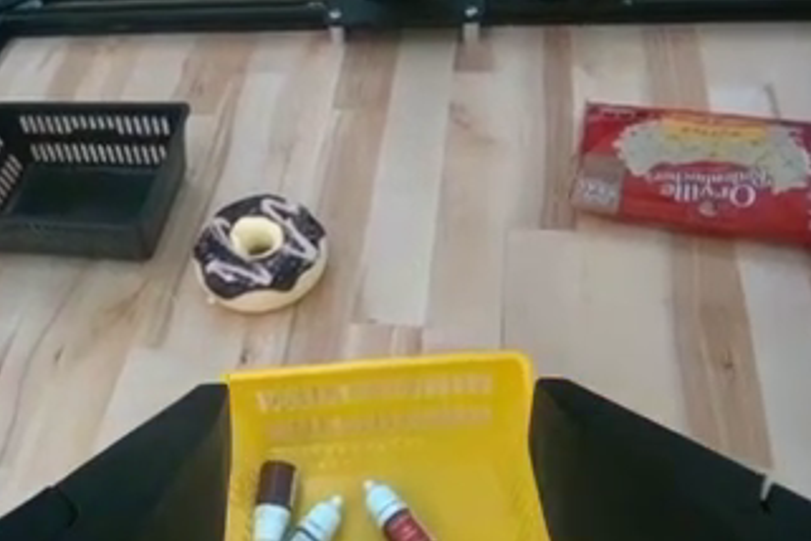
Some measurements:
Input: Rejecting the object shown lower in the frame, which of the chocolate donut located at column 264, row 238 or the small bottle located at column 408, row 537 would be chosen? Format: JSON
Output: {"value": "the chocolate donut"}
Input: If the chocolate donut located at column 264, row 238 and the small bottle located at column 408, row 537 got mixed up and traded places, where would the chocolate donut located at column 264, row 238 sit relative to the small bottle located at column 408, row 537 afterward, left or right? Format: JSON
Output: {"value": "right"}
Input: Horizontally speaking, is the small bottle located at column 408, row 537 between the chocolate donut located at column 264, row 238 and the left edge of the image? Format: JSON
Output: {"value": "no"}
